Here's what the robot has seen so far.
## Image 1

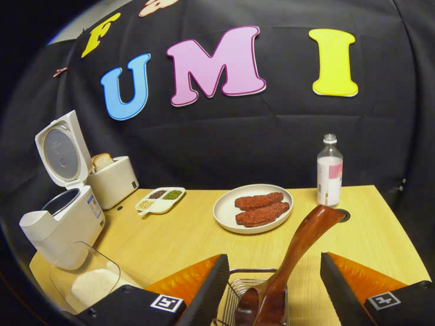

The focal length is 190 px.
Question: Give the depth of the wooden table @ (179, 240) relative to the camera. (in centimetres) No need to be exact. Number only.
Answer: 40

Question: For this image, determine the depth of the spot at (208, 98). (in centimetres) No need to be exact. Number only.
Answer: 63

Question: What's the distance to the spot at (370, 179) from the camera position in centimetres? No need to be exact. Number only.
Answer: 52

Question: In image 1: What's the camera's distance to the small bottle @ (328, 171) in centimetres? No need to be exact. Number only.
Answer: 34

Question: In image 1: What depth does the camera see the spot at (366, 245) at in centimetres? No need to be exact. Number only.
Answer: 22

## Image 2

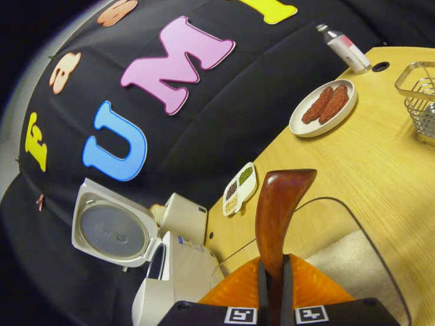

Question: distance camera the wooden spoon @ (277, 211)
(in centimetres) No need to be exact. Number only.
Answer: 9

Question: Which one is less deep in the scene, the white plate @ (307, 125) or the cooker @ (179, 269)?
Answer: cooker

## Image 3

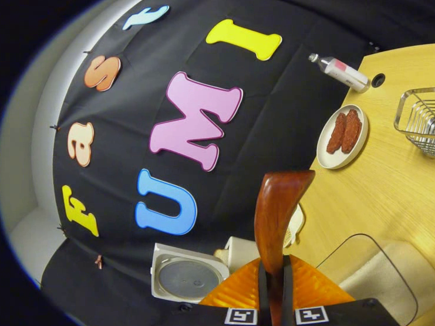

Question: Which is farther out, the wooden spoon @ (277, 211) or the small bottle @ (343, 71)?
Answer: small bottle

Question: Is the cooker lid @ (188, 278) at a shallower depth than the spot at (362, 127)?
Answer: no

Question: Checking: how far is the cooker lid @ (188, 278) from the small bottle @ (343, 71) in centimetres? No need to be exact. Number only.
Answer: 79

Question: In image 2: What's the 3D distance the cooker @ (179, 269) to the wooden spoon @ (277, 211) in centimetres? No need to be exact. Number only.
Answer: 26

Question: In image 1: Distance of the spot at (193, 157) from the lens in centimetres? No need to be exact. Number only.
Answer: 74

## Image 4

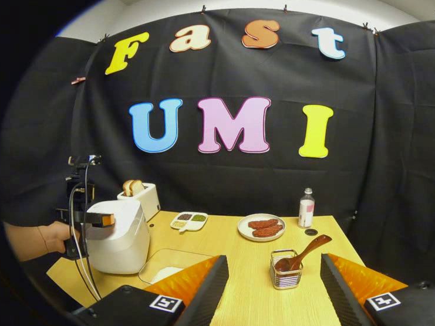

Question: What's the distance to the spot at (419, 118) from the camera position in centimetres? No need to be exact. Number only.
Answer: 45

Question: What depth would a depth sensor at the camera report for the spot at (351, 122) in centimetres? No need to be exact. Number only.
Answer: 78

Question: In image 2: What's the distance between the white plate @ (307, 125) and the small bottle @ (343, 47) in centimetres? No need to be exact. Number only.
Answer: 26

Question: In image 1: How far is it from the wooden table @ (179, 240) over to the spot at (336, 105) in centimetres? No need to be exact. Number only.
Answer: 63

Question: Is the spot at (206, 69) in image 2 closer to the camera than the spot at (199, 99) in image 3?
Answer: yes

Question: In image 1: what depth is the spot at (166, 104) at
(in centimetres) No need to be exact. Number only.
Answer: 69

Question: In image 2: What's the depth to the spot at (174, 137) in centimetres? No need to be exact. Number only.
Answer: 69

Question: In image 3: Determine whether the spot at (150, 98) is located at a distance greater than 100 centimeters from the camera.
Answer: no

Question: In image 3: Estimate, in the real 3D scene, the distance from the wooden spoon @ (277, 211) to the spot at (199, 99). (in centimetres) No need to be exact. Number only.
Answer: 67

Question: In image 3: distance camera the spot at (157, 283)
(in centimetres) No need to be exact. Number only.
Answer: 45

